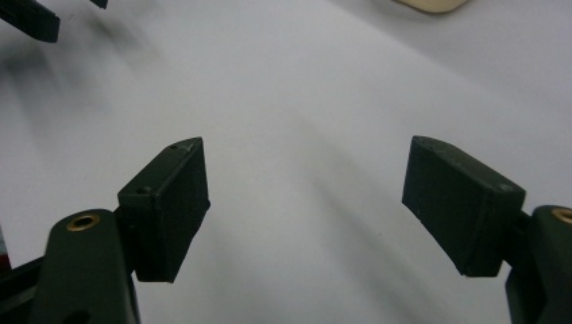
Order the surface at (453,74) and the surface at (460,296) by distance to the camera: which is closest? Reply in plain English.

The surface at (460,296), I think.

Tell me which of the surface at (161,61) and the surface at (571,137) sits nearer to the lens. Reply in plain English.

The surface at (571,137), I think.

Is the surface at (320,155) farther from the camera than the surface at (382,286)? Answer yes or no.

Yes

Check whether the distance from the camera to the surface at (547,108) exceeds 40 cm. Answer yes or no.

No

